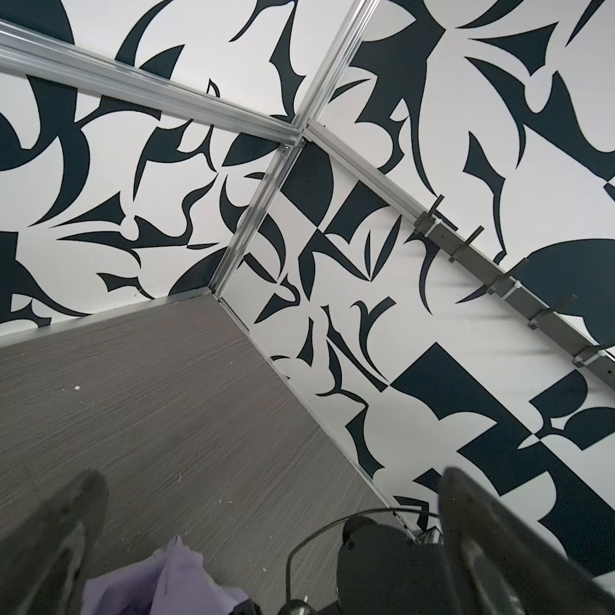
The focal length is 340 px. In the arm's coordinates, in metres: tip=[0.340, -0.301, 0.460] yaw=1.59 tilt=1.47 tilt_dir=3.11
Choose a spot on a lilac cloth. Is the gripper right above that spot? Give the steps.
Lilac cloth: pixel (129, 586)
Where the gripper would land: below the image
Gap right in the image ~ 0.039 m
Gap up in the image ~ 0.101 m
Image right, in the arm's axes = (cos(yaw), sin(yaw)) = (cos(1.59), sin(1.59)) = (-0.019, 1.000)
Image up, in the arm's axes = (-sin(yaw), cos(yaw)) = (-1.000, -0.019)
Move = gap right * image right + gap up * image up = 0.039 * (-0.019, 1.000) + 0.101 * (-1.000, -0.019) = (-0.102, 0.037) m
Target = tip + move = (0.340, -0.301) + (-0.102, 0.037) = (0.238, -0.264) m
Distance to move = sqrt((-0.102)**2 + 0.037**2) = 0.109 m
Lined up (within 0.02 m)? 0.109 >= 0.02, so no
